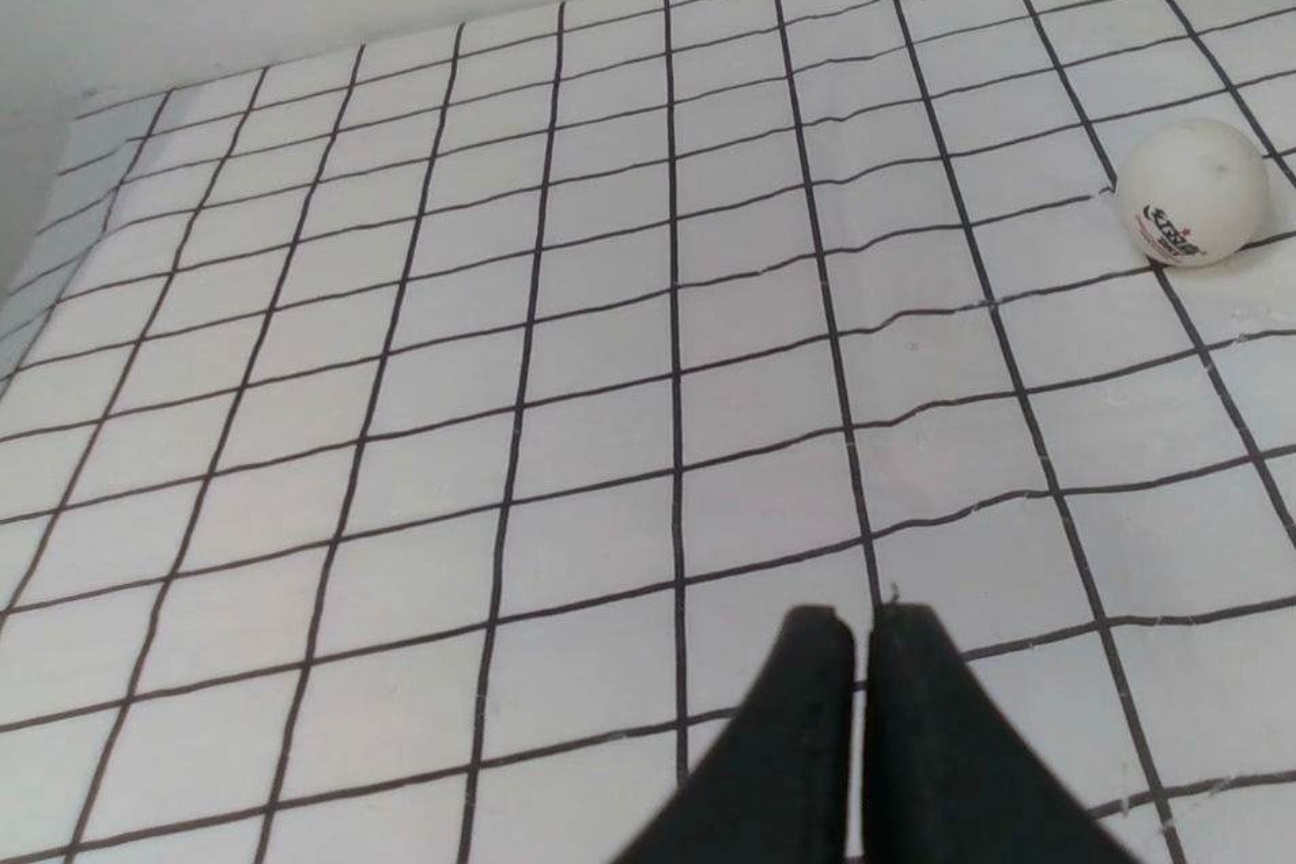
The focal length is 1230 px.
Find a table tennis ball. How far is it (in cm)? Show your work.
Pixel: (1191, 181)
Edges: (1157, 132), (1230, 254)
Size in pixels = √((1230 - 1157)² + (254 - 132)²) = 142 px
Physical size ≈ 3.8 cm
Distance from the camera = focal length × physical size / size in pixels = 1230 × 3.8 / 142 = 32.9 cm
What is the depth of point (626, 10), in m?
0.530
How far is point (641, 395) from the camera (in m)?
0.347
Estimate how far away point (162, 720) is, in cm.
29.1
